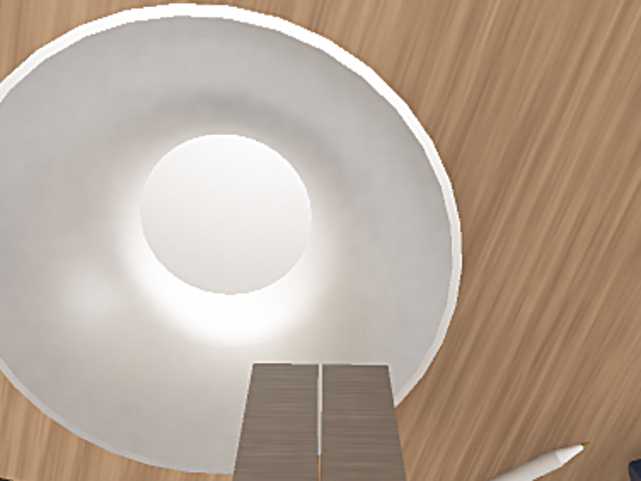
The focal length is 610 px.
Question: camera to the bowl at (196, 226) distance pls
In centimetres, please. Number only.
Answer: 24.6

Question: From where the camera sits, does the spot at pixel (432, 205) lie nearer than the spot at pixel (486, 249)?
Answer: yes

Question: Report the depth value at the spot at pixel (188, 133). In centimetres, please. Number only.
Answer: 23.1

